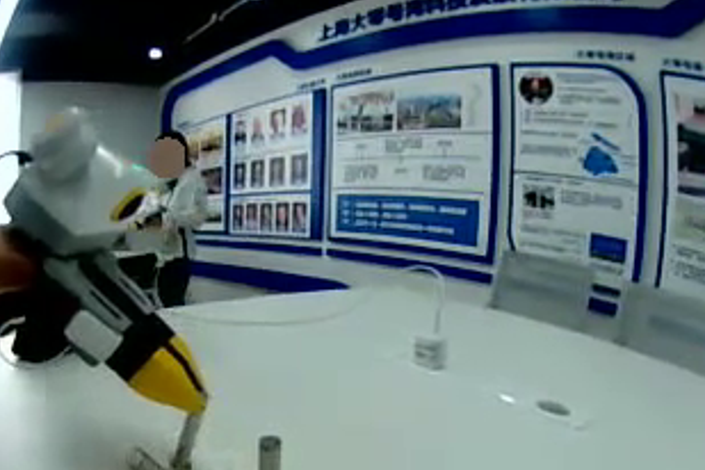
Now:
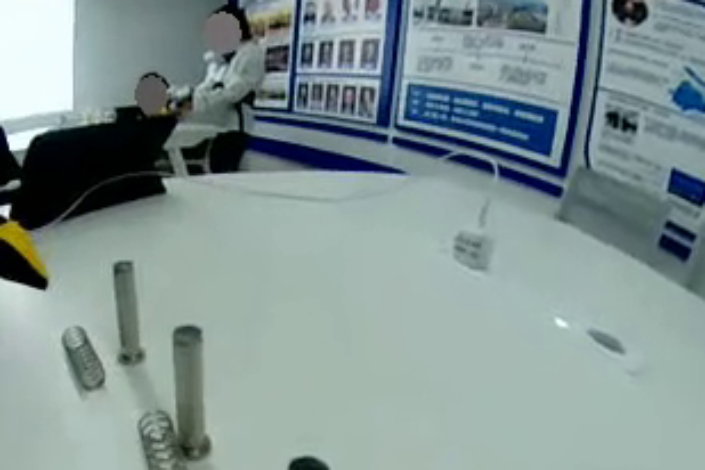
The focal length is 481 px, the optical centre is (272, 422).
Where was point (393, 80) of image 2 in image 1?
[323, 193]
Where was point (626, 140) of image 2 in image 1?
[545, 216]
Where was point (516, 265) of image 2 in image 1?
[468, 359]
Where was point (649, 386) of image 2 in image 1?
[594, 435]
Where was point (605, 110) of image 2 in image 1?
[523, 192]
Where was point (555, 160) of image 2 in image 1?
[481, 249]
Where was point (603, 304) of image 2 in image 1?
[547, 377]
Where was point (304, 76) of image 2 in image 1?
[238, 197]
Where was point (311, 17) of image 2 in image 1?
[241, 136]
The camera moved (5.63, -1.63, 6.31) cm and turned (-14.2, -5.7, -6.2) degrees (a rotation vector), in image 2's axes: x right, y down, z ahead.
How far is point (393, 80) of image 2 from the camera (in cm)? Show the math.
Same point in image 1: (323, 193)
Lens distortion: too large to triangulate
Depth ≈ 224.3 cm
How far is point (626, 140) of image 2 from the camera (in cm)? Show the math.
Same point in image 1: (545, 216)
Lens distortion: too large to triangulate
Depth ≈ 130.7 cm
